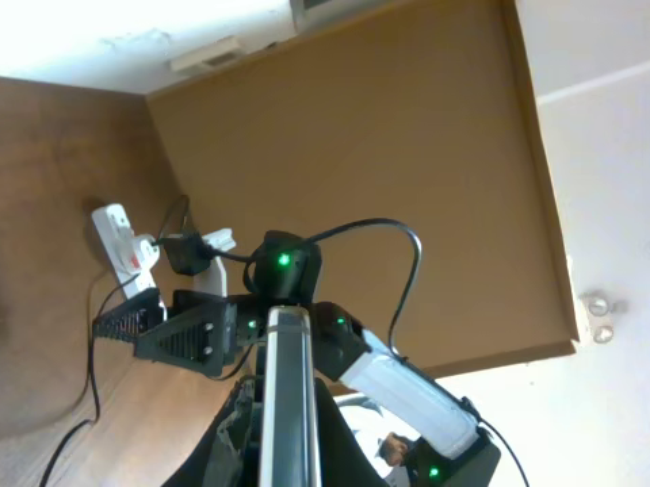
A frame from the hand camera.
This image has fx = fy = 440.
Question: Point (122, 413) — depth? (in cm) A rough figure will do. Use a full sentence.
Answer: Measured from the camera, point (122, 413) is 55 cm away.

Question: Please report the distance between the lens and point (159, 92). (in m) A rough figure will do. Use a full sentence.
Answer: From the viewpoint of this photo, point (159, 92) is 0.94 m away.

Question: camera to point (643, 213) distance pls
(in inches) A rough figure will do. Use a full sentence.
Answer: Point (643, 213) sits 105 in from the camera.

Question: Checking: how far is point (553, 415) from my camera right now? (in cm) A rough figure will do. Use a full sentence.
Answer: The camera sees point (553, 415) at a depth of 305 cm.

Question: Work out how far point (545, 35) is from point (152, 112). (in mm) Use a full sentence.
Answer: Point (545, 35) and point (152, 112) sit about 1956 mm from each other.

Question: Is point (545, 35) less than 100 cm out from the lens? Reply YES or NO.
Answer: NO.

